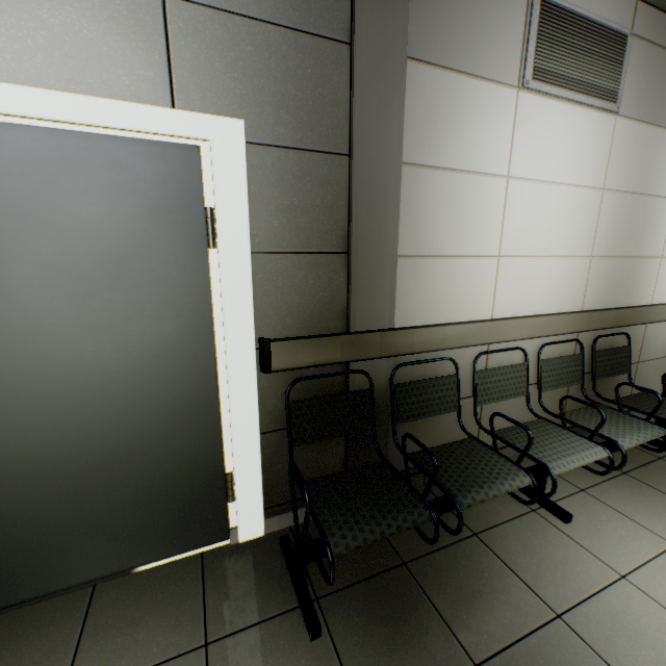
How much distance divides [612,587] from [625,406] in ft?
4.85

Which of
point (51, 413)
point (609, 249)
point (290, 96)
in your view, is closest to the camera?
point (51, 413)

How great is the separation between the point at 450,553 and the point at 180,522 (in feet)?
4.86

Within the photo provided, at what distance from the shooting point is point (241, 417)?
1763 mm

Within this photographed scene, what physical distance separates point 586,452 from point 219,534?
2213 mm

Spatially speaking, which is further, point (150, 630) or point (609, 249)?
point (609, 249)

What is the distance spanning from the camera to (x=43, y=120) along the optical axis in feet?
4.04

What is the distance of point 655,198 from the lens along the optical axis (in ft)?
9.18

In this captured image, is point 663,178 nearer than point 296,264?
No

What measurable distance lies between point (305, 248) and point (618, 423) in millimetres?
2499

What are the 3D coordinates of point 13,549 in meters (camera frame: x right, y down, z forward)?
(-1.43, 0.97, 1.49)

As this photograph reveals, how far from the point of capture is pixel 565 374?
2672 millimetres

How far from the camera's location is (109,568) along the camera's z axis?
5.49ft

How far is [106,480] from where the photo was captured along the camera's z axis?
5.18 feet

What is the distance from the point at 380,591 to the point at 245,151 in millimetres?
2191

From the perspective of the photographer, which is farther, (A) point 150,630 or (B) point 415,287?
(B) point 415,287

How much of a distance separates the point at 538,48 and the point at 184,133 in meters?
2.14

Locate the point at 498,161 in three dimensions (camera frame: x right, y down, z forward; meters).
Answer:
(1.04, -1.08, 2.09)

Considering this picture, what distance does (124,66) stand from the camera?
1.30 meters

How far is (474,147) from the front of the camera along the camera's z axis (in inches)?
78.6

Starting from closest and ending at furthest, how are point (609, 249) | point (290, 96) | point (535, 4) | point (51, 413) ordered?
1. point (51, 413)
2. point (290, 96)
3. point (535, 4)
4. point (609, 249)

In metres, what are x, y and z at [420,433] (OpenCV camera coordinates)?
(0.61, 0.70, 2.32)

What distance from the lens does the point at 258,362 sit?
5.78ft
